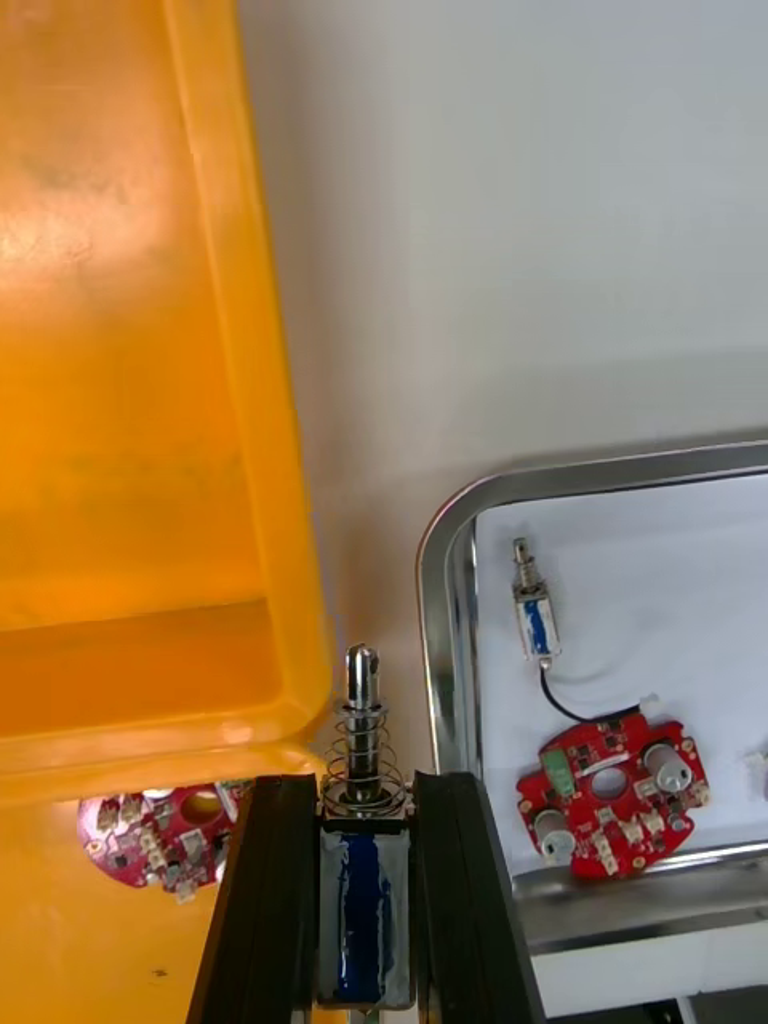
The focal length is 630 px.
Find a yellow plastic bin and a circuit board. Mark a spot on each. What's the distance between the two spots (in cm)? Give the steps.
Yellow plastic bin: at (159, 570), depth ≈ 26.0 cm
Circuit board: at (631, 823), depth ≈ 30.8 cm
Offset across the image ≈ 25.3 cm
Depth offset = 30.8 − 26.0 = 4.8 cm
Total distance = √(offset across the image² + depth offset²) = √(25.3² + 4.8²) = 25.8 cm
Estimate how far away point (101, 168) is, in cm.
21.1
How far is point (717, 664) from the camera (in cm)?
29.5
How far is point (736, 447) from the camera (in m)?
0.232
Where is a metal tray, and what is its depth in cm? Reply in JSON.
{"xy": [719, 887], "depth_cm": 31.9}
